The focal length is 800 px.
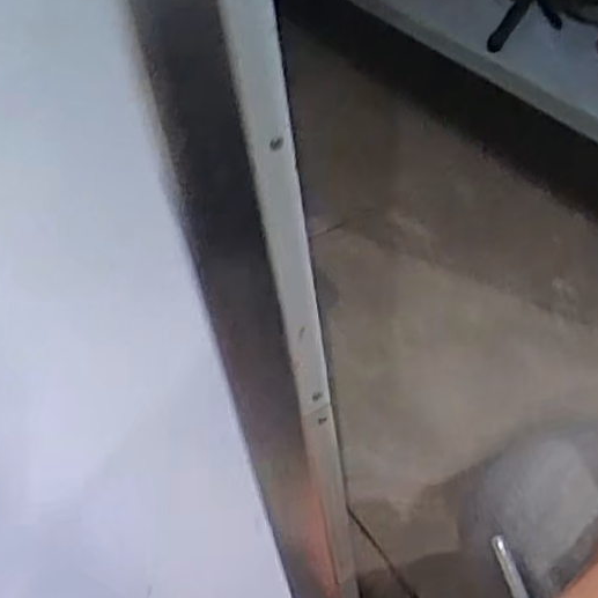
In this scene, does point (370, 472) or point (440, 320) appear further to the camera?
point (440, 320)

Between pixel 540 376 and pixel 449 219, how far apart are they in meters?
0.321

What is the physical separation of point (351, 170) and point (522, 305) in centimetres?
41.1

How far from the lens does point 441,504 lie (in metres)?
0.895

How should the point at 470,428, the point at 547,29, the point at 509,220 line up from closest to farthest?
1. the point at 470,428
2. the point at 547,29
3. the point at 509,220

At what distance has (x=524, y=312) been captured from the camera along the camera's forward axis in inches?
42.01

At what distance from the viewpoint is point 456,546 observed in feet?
2.805

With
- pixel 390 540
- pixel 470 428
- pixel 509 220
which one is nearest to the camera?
pixel 390 540

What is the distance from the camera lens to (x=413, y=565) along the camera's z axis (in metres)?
0.843

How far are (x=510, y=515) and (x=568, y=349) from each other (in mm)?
607

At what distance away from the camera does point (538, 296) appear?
107.8 centimetres

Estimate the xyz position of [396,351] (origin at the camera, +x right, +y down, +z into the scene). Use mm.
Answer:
(128, 69, 1059)

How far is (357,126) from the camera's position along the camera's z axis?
134.3 centimetres

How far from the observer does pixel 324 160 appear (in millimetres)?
1343

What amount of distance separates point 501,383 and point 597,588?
662 mm

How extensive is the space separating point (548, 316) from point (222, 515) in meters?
0.612

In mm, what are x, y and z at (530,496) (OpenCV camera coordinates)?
(128, 110, 449)

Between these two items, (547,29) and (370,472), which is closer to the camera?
(370,472)

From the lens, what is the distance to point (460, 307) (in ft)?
3.578

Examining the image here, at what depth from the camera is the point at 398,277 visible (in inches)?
44.74

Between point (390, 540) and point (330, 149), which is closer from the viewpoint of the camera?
point (390, 540)

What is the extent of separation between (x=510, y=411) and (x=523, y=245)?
28.4 cm

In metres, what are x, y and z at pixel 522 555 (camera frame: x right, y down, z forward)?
(0.120, 0.138, 0.434)
